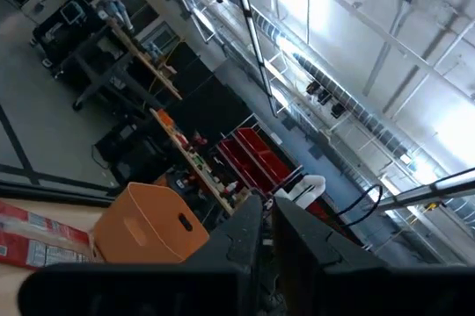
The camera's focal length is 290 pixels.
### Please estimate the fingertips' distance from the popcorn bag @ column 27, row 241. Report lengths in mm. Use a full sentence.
Measured at the fingertips, my distance to the popcorn bag @ column 27, row 241 is 443 mm.

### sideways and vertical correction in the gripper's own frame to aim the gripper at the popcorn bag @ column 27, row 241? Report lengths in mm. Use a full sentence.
The sideways and vertical offset from the gripper's axis to the popcorn bag @ column 27, row 241 is 319 mm left and 191 mm down.

